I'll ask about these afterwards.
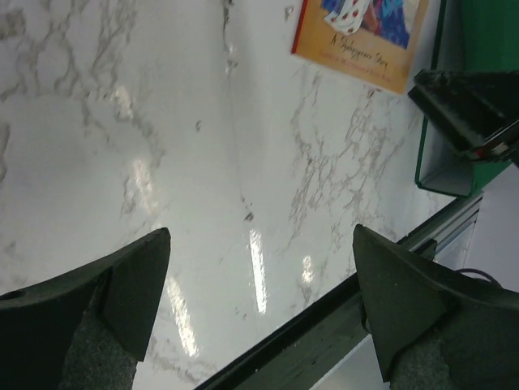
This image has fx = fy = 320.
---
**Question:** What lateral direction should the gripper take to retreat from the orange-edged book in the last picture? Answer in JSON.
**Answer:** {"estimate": "left"}

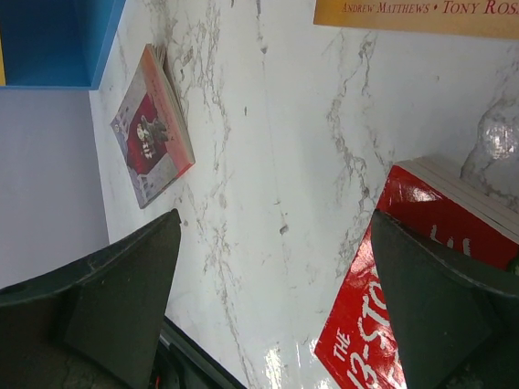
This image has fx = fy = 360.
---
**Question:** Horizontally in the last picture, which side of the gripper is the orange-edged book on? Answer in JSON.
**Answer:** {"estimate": "left"}

